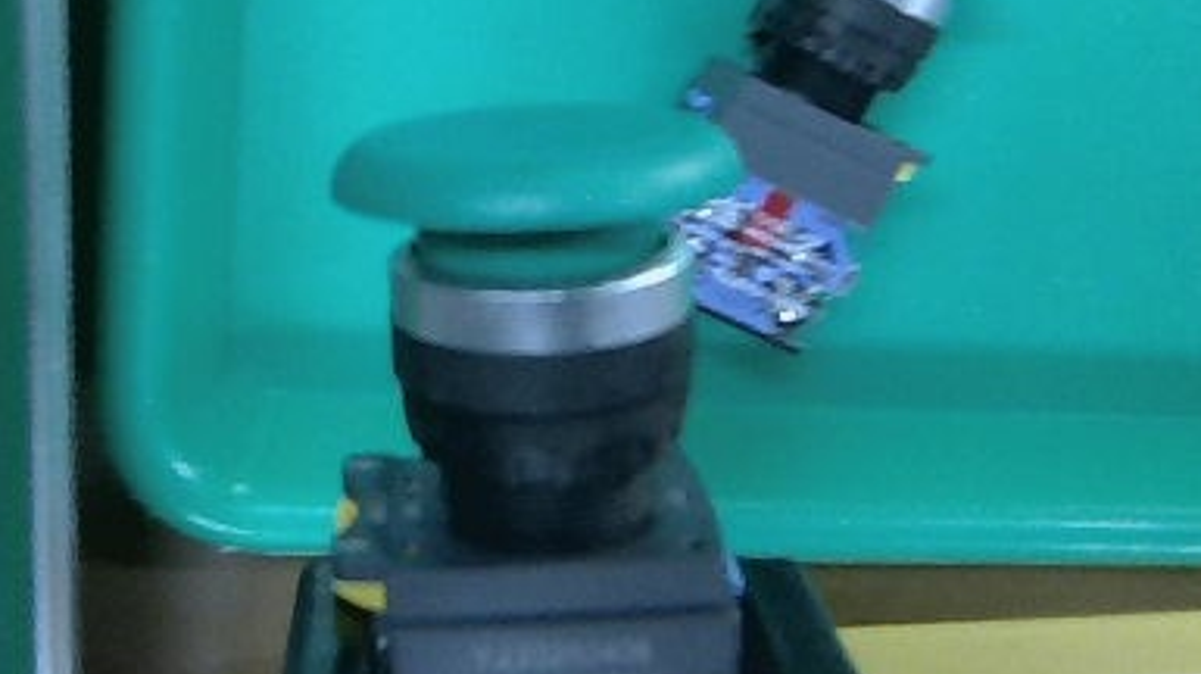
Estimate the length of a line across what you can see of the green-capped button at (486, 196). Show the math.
Physical span ≈ 3.9 cm
Edges: (335, 196), (715, 196)
Span in pixels = 715 − 335 = 380 px
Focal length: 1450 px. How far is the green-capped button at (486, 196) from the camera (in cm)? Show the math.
Depth = focal length × physical span / span in pixels = 1450 × 3.9 / 380 = 14.9 cm
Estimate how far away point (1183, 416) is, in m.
0.28
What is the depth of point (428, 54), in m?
0.26
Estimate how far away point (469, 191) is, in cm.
13.7
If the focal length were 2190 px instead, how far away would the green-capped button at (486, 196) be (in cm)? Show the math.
Depth = focal length × physical span / span in pixels = 2190 × 3.9 / 380 = 22.5 cm
